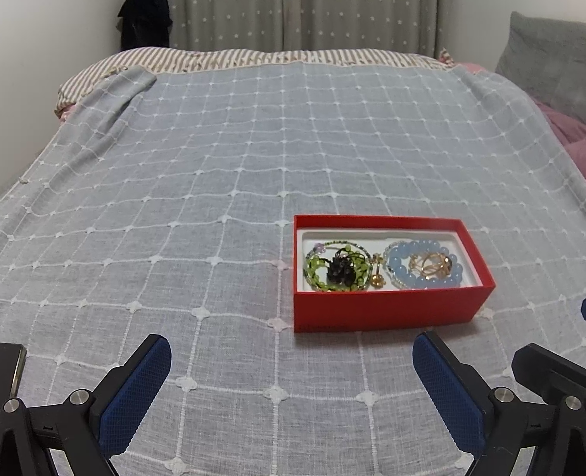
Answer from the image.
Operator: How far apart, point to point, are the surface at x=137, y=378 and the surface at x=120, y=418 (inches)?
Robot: 0.6 in
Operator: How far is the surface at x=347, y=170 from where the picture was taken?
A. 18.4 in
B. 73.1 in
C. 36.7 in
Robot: A. 18.4 in
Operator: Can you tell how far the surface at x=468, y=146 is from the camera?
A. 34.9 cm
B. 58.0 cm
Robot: B. 58.0 cm
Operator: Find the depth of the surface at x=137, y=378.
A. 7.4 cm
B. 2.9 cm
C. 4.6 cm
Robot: A. 7.4 cm
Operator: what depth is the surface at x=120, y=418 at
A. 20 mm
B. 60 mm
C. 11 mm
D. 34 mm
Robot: B. 60 mm
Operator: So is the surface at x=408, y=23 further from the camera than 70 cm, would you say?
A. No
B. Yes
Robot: B. Yes
